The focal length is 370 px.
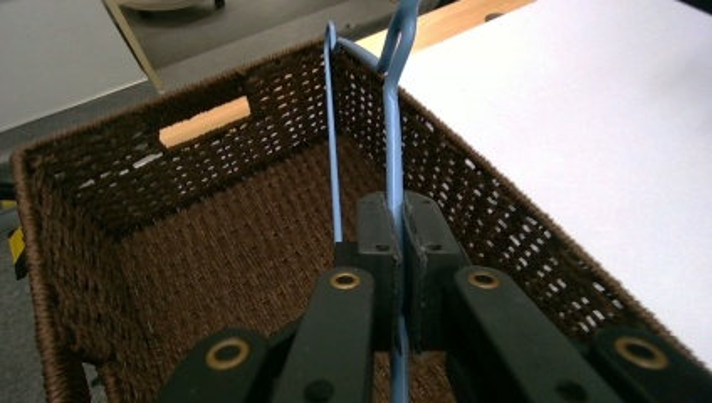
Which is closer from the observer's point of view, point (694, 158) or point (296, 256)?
point (296, 256)

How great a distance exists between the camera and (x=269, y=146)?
37.3 cm

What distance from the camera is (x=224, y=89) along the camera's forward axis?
300 mm

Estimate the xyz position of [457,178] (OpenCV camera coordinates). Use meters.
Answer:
(0.073, -0.016, 0.262)

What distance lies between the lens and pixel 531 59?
50.0cm

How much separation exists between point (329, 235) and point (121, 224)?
18.8cm

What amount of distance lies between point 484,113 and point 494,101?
2.7 cm

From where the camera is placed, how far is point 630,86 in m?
0.47

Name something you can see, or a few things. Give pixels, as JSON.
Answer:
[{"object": "blue hanger", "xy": [392, 151]}]

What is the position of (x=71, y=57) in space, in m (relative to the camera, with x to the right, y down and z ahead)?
(-0.877, -0.443, 1.112)

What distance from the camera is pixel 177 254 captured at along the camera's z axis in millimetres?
324

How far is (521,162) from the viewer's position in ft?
1.30

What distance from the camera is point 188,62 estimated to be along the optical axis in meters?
1.46

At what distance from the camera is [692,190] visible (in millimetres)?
375

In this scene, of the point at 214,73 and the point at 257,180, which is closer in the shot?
the point at 257,180

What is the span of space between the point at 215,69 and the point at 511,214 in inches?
58.02

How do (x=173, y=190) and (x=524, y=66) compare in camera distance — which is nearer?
(x=173, y=190)

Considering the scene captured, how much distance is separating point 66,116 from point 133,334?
4.303ft
